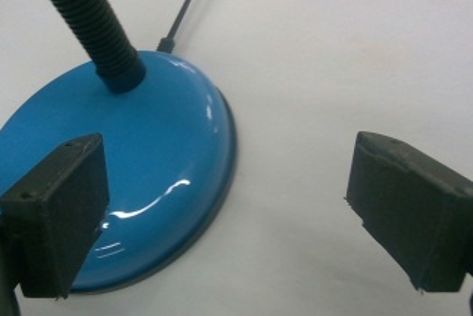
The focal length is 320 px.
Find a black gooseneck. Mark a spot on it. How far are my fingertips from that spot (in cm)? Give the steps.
Where the fingertips would meet: at (230, 173), depth ≈ 11.2 cm
Black gooseneck: at (92, 29), depth ≈ 14.6 cm
Forward = object depth - fingertip depth = 14.6 - 11.2 = 3.4 cm
Right of the fingertips ≈ -6.0 cm
Down from the fingertips ≈ -6.4 cm
Total distance = √(forward² + right² + down²) = √(3.4² + (-6.0)² + (-6.4)²) = 9.4 cm
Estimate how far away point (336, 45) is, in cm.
19.2
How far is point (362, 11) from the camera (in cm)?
20.5
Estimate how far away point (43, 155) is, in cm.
16.2
